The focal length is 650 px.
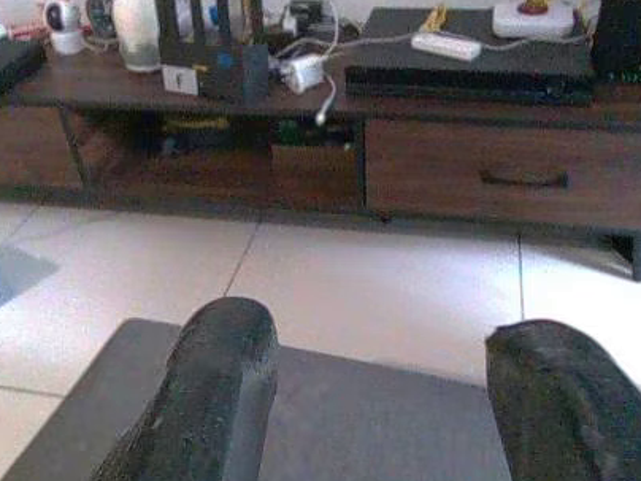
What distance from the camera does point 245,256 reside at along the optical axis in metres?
1.213

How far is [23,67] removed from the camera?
1162 millimetres

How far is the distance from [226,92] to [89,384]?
592 millimetres

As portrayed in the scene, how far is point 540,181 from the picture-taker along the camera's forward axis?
100.6 centimetres

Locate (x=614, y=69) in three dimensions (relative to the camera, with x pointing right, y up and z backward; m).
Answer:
(0.469, 0.272, -1.024)

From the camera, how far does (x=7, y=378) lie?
1.009 m

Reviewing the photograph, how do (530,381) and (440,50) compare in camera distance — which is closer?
(530,381)

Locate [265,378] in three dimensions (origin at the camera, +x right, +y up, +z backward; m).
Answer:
(-0.008, -0.020, -0.091)

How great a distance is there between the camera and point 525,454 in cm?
8.9

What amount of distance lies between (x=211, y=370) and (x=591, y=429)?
4.4 cm

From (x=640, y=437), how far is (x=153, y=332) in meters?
0.599

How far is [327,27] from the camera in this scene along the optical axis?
3.790 feet

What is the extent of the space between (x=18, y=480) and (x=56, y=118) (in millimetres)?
750

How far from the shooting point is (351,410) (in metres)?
0.535

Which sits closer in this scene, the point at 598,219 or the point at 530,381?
the point at 530,381

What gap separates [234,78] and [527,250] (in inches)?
24.00

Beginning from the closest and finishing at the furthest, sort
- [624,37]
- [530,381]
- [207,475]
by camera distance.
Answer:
[207,475] → [530,381] → [624,37]

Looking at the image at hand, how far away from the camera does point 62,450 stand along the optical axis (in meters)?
0.527

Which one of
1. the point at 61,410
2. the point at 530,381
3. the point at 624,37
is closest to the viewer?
the point at 530,381

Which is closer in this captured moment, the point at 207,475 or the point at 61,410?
the point at 207,475

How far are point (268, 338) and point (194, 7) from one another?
1.010 m

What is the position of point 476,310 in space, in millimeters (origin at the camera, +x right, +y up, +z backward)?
(264, -120, -1072)

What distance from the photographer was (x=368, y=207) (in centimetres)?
109.9
